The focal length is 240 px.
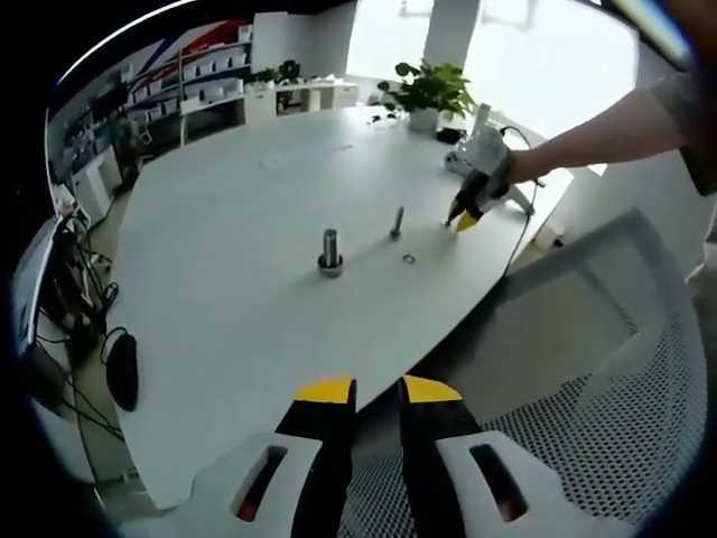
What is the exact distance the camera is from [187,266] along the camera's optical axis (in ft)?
1.013

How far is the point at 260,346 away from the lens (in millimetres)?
252

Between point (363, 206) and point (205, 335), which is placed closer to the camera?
point (205, 335)

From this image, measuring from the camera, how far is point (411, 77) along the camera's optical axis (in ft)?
2.417

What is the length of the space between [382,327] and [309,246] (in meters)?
0.176

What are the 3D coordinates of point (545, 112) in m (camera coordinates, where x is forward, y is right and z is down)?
(1.626, 1.863, -1.754)

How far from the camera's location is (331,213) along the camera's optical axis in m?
0.430

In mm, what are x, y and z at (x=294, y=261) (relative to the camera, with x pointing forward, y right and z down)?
(344, -121, -18)

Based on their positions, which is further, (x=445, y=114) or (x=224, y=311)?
(x=445, y=114)

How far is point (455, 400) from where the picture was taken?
8.3cm

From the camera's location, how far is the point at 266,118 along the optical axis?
7.632 feet

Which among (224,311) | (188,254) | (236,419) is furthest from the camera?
(188,254)

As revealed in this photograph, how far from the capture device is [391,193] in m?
0.505

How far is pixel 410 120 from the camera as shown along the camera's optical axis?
0.909 m

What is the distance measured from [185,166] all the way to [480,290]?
92.2 cm

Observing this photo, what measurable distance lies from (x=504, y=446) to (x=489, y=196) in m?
0.395

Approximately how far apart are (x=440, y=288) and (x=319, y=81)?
3757 millimetres

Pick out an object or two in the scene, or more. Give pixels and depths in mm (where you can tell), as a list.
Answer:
- mesh office chair [594, 392]
- ring [409, 260]
- thick stud [329, 250]: 302 mm
- thin stud [399, 216]: 375 mm
- potted plant [431, 90]: 748 mm
- dark mouse [121, 370]
